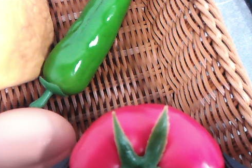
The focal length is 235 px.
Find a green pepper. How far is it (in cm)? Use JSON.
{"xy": [90, 38], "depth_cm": 16.5}
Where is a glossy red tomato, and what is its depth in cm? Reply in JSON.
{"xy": [146, 152], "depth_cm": 10.5}
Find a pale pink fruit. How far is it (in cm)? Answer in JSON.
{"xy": [22, 143], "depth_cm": 13.5}
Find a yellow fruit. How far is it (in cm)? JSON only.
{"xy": [9, 32], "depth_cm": 14.1}
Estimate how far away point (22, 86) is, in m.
0.181
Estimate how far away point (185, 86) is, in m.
0.171
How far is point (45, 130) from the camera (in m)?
0.139
